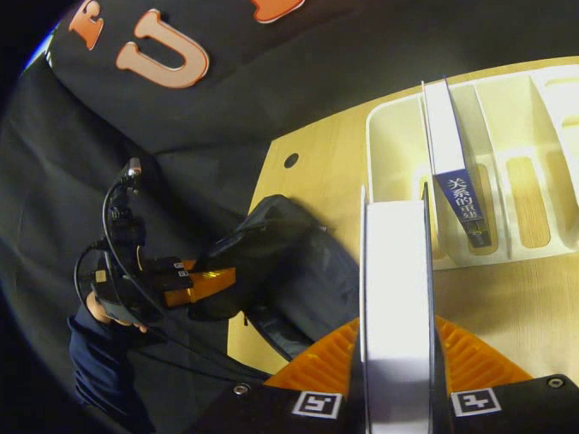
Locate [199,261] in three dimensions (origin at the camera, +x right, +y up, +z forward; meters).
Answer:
(-0.145, -0.075, 0.411)

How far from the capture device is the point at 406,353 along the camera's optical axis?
0.10 m

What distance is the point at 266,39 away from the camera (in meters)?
0.50

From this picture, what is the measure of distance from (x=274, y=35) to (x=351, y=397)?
0.66 m

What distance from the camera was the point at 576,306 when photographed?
0.20 m

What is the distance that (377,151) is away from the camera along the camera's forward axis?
404mm

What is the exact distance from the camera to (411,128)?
40.1 centimetres

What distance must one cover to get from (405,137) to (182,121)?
2.512ft

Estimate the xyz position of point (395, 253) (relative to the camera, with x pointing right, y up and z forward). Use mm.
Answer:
(47, -19, 117)

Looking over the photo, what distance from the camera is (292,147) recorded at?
84.7 cm

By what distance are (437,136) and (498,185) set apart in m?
0.25

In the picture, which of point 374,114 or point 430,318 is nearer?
point 430,318

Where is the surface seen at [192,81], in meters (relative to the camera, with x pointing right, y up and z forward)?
(-0.315, 0.412, 0.668)

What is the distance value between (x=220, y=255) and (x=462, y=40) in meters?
0.64

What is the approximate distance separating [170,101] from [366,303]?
0.90 meters

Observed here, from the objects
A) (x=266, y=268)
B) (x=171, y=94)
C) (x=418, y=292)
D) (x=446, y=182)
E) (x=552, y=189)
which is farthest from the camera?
(x=171, y=94)

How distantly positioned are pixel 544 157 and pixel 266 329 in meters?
0.66

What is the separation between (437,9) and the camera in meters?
0.32

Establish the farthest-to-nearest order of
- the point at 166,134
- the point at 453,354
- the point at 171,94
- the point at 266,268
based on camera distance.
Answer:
1. the point at 166,134
2. the point at 171,94
3. the point at 266,268
4. the point at 453,354

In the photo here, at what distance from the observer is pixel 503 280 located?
29.7 centimetres

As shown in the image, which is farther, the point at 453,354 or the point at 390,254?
the point at 390,254

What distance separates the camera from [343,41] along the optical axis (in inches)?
18.67

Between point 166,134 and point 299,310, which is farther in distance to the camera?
point 166,134
